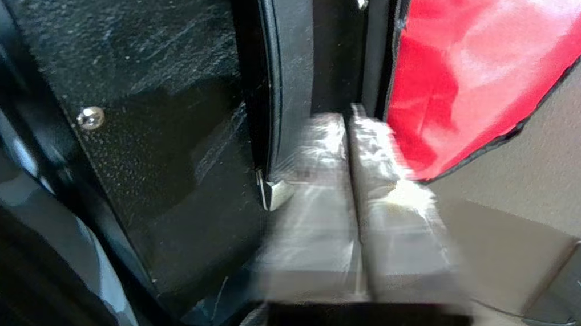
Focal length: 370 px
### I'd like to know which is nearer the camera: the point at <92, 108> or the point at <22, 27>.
point at <22, 27>

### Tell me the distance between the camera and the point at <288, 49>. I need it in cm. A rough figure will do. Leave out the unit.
15

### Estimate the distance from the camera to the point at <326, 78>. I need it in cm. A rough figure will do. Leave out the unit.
20

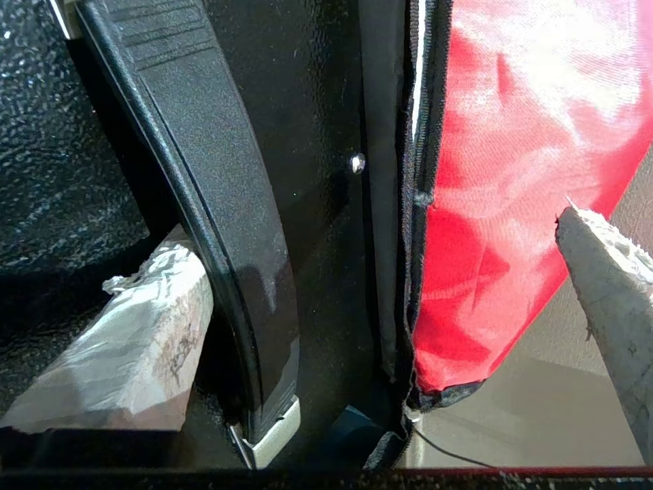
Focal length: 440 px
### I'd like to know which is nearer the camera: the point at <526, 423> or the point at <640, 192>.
point at <640, 192>

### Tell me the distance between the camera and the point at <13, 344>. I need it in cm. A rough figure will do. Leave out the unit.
10

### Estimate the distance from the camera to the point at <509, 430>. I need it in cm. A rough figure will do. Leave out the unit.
49

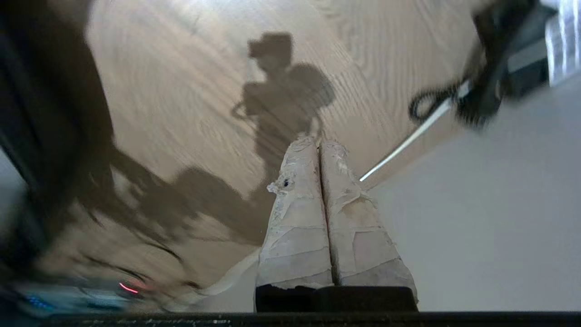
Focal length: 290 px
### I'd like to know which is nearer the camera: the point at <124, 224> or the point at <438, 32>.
point at <438, 32>

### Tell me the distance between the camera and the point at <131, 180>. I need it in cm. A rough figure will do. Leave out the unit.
62

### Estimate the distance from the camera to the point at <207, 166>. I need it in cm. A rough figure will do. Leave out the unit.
62

